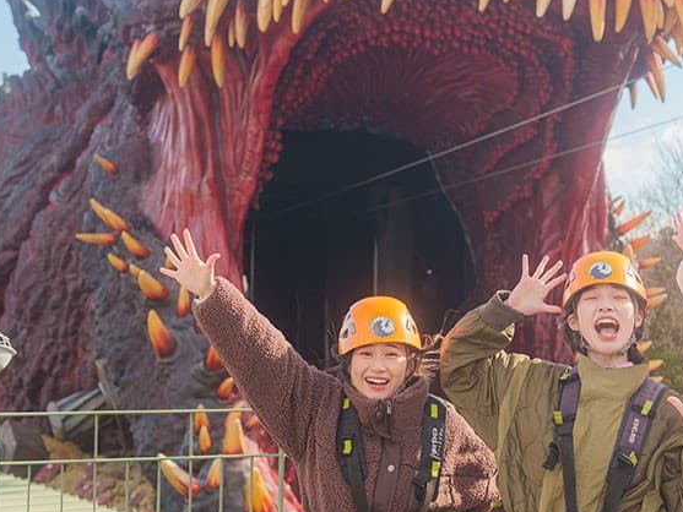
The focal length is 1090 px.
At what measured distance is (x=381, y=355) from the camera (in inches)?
107

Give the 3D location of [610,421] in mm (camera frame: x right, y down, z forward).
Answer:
(621, 385, 2494)

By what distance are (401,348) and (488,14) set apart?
153 inches

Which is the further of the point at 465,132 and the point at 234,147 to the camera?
the point at 465,132

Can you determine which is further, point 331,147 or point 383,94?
point 331,147

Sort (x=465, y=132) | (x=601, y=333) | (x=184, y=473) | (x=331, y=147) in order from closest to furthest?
1. (x=601, y=333)
2. (x=184, y=473)
3. (x=465, y=132)
4. (x=331, y=147)

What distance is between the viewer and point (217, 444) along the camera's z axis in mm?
5704

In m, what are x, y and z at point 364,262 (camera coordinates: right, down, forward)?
(0.21, 0.06, 9.79)

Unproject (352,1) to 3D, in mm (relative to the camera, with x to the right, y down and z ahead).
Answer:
(64, -1475, 6283)

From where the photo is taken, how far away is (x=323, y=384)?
9.19 ft

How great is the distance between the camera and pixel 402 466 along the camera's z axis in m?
2.69

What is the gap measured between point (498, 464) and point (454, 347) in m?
0.31

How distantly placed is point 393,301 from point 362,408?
281mm

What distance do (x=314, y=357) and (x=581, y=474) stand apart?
25.5ft

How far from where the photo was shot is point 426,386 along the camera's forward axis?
9.10 ft

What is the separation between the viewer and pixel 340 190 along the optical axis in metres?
9.40

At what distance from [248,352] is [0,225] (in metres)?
5.52

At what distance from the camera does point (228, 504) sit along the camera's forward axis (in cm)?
548

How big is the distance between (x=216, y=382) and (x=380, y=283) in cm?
354

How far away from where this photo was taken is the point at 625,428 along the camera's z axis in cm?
245

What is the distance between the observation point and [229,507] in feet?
18.0

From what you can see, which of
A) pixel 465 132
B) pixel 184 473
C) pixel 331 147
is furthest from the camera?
pixel 331 147

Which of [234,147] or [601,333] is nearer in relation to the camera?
[601,333]
